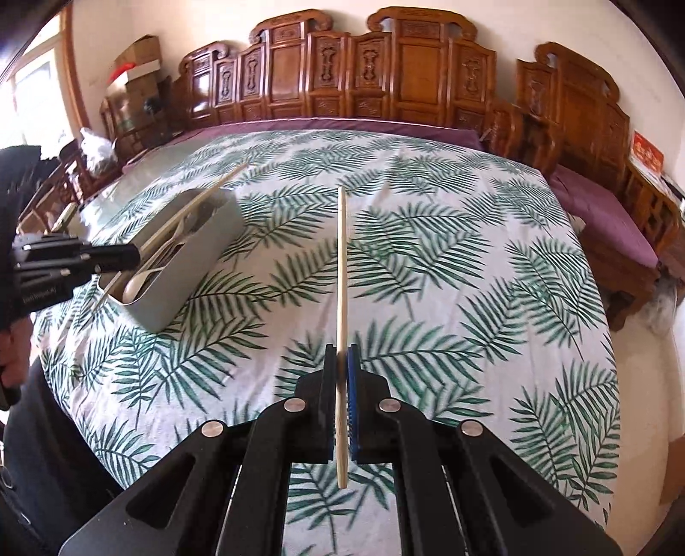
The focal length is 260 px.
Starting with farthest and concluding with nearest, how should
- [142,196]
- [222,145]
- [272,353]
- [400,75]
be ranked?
[400,75] → [222,145] → [142,196] → [272,353]

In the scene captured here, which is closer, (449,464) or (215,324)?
(449,464)

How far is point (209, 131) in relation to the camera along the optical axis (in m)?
1.258

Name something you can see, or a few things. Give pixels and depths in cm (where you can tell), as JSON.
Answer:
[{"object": "tiled floor", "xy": [642, 364]}, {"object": "tray", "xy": [193, 261], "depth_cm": 26.4}]

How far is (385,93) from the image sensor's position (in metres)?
0.985

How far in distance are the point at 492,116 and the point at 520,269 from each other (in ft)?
3.427

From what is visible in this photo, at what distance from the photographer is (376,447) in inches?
2.63

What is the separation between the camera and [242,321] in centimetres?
24.7

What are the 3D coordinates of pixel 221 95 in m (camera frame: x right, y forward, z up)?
(-0.765, 1.225, 1.244)

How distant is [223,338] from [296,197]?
0.812ft

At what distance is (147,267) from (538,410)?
48.7 cm

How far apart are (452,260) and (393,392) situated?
17.0 centimetres

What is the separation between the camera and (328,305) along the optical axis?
25.4 centimetres

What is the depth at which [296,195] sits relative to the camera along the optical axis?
1.285ft

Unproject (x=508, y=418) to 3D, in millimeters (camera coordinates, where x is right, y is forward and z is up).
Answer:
(139, 167, -108)

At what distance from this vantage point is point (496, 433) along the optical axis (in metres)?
0.161

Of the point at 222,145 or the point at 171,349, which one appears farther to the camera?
the point at 222,145

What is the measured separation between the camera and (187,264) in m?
0.255
